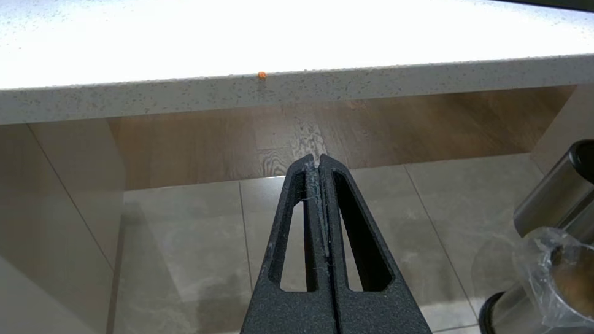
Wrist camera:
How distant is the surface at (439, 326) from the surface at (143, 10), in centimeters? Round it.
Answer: 103 centimetres
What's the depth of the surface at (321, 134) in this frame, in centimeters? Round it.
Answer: 159 centimetres
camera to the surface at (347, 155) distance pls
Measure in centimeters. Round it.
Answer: 151 centimetres
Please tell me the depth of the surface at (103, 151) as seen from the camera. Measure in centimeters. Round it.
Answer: 102 centimetres
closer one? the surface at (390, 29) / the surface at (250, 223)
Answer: the surface at (390, 29)
